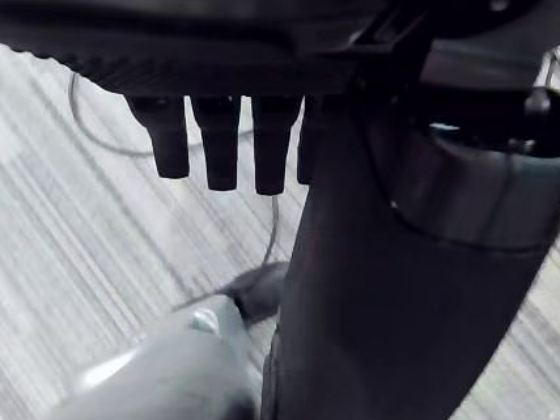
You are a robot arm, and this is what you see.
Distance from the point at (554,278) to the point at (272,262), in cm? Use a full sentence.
Measured point to point, the point at (272,262) and the point at (554,278) are 44.4 centimetres apart.
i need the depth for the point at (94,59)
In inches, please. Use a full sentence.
From the lens, the point at (94,59) is about 2.1 inches away.
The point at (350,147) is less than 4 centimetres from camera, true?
No.
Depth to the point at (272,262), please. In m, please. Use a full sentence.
The range from the camera to the point at (272,262) is 0.624 metres.
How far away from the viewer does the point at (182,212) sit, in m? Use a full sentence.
The point at (182,212) lies at roughly 0.632 metres from the camera.
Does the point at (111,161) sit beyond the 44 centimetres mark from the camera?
Yes.
